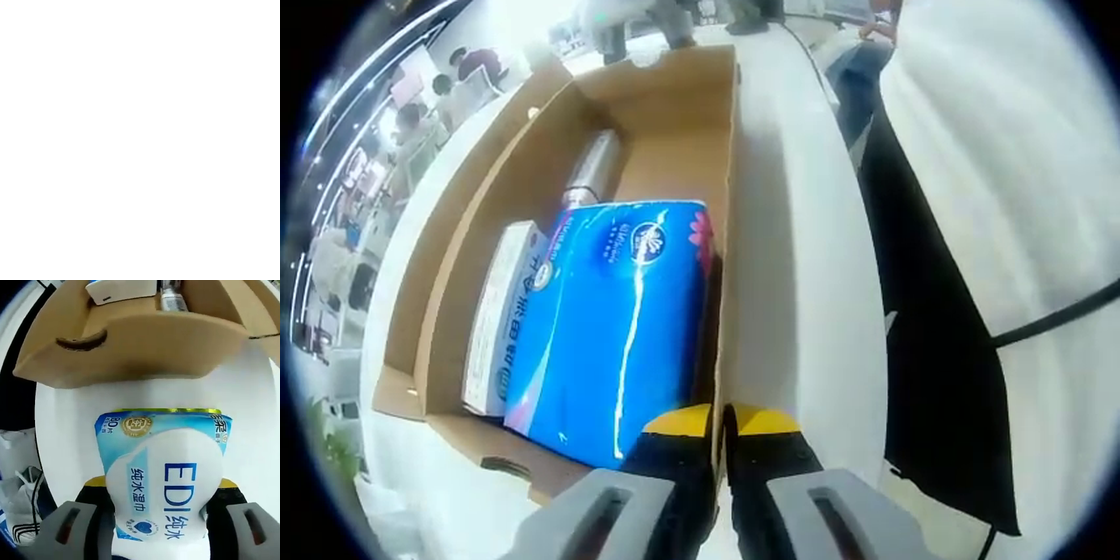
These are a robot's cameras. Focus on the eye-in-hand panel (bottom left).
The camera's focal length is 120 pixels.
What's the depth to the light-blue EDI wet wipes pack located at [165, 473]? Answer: The light-blue EDI wet wipes pack located at [165, 473] sits 6.1 centimetres from the camera.
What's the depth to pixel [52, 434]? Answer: Pixel [52, 434] sits 14.8 centimetres from the camera.
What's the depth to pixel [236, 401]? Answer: Pixel [236, 401] sits 11.0 centimetres from the camera.
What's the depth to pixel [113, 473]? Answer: Pixel [113, 473] sits 6.9 centimetres from the camera.
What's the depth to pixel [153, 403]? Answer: Pixel [153, 403] sits 12.4 centimetres from the camera.
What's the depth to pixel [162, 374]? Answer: Pixel [162, 374] sits 9.7 centimetres from the camera.
